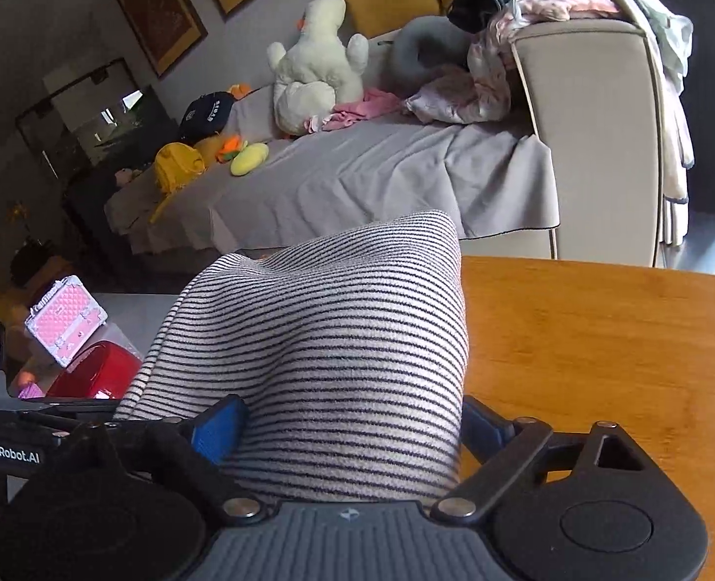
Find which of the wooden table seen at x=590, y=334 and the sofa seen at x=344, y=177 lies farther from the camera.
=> the sofa
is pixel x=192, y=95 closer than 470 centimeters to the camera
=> yes
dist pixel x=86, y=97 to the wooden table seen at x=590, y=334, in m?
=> ~3.193 meters
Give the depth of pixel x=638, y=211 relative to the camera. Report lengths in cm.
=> ~52.1 centimeters
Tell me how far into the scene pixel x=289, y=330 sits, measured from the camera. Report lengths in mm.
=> ~130 millimeters
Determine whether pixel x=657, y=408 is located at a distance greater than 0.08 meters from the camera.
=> yes
